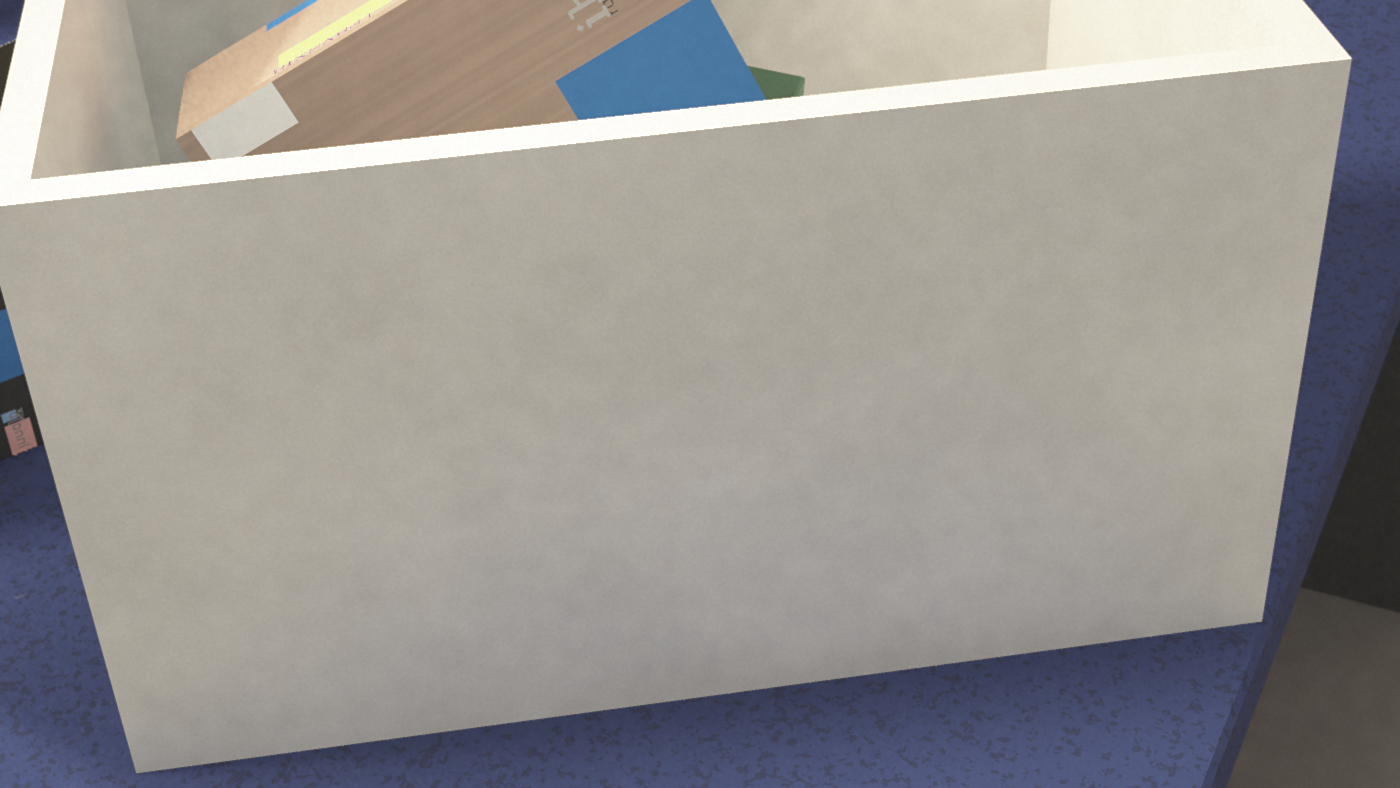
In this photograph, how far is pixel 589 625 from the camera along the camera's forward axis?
54.6 cm

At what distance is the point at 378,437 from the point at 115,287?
0.231 feet

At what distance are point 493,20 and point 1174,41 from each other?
179 millimetres

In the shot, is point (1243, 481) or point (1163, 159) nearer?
point (1163, 159)

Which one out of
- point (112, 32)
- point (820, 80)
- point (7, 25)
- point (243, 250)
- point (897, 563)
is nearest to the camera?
point (243, 250)

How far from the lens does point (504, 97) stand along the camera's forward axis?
541 mm

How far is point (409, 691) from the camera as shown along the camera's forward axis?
0.550 meters

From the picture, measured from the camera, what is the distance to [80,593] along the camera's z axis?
23.99 inches

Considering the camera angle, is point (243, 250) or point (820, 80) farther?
point (820, 80)

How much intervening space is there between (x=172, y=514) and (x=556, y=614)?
99 millimetres

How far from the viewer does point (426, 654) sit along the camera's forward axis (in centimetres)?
54.4

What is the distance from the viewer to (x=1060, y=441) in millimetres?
534

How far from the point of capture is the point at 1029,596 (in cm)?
56.3

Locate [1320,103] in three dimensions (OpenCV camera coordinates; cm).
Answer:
(14.0, -6.6, 48.6)

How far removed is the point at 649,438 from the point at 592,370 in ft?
0.082

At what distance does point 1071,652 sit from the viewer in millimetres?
575

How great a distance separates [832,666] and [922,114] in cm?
16.4

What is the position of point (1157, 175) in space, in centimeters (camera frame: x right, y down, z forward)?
(10.4, -5.0, 49.1)

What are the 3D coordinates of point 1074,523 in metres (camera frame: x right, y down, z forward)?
(0.096, 0.033, 0.550)

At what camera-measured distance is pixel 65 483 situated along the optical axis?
496 mm

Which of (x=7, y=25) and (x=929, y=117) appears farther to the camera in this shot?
(x=7, y=25)

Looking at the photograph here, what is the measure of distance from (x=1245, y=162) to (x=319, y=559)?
0.779 feet

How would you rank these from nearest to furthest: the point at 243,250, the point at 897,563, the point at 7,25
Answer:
the point at 243,250
the point at 897,563
the point at 7,25
